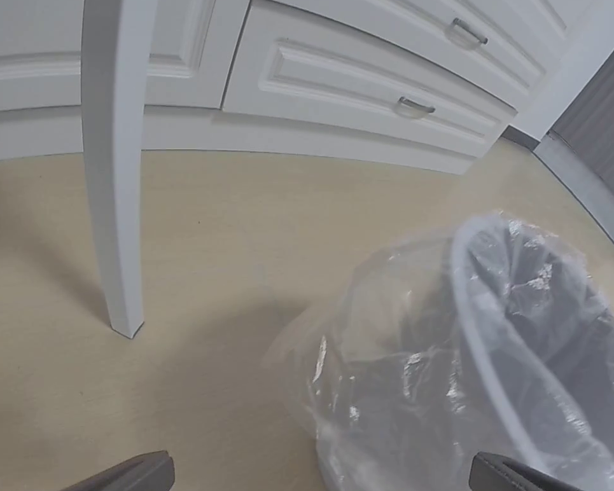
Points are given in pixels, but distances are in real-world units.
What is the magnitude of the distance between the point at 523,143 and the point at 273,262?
2402 millimetres

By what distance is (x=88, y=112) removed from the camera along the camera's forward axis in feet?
0.49

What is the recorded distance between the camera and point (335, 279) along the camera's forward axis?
1.518 feet

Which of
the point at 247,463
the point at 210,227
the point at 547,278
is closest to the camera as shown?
the point at 547,278

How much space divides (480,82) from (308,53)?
0.42 metres

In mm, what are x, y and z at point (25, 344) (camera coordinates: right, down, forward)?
(-273, 84, 249)

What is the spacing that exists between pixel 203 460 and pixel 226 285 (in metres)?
0.20

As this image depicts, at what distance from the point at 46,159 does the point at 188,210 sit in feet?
0.80

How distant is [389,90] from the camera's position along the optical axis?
0.61 meters

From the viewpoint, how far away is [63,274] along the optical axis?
0.32 m

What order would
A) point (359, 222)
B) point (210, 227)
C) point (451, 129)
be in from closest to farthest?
point (210, 227), point (359, 222), point (451, 129)

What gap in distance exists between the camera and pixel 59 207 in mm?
374

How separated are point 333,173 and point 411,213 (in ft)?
0.61

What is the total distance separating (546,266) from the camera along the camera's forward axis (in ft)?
0.76

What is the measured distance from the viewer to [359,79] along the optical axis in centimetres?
57.3

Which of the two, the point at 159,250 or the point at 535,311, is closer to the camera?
the point at 535,311

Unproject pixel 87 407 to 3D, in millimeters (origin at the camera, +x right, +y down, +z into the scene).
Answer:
(-198, 136, 237)

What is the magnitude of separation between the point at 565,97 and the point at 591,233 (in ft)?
3.50

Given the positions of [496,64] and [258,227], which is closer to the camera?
[258,227]

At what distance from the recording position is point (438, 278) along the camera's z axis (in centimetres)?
15.6

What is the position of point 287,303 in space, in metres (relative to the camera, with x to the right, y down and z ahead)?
(-0.024, 0.071, 0.404)

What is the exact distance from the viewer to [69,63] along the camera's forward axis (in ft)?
1.15

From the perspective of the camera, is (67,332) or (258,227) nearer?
(67,332)
